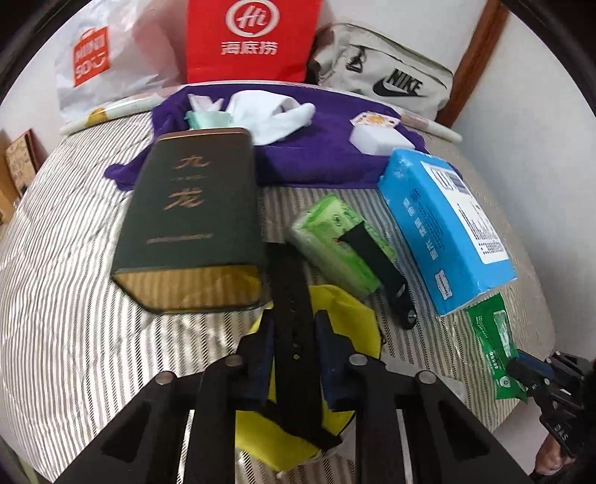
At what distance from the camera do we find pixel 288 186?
8.37 inches

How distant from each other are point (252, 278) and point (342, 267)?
67 millimetres

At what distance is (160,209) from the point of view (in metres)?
0.100

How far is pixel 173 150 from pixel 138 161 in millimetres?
66

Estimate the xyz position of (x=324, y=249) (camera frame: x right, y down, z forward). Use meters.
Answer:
(0.020, -0.006, 0.153)

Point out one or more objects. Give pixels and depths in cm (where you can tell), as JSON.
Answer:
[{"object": "red paper bag", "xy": [253, 37]}, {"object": "bed", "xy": [56, 298]}, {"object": "white shopping bag", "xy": [112, 56]}, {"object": "black strap", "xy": [294, 328], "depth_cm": 10.9}, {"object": "white block", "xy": [380, 138], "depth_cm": 23.9}, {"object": "blue tissue pack", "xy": [443, 231], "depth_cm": 15.1}]

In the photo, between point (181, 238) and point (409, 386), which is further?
point (181, 238)

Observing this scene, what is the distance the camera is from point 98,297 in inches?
4.93

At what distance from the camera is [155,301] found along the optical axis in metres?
0.112

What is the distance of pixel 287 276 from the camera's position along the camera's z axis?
134 millimetres

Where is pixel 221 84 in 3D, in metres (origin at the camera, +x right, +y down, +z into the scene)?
(-0.111, -0.265, 0.262)

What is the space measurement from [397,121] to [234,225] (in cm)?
34.7

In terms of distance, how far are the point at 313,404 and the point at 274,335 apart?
0.122 ft

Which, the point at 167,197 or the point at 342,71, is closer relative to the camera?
the point at 167,197

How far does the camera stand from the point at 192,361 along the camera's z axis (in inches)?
4.82

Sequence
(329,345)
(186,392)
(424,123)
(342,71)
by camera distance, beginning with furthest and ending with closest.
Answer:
(424,123), (342,71), (329,345), (186,392)

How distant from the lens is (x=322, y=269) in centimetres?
16.2

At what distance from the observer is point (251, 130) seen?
221mm
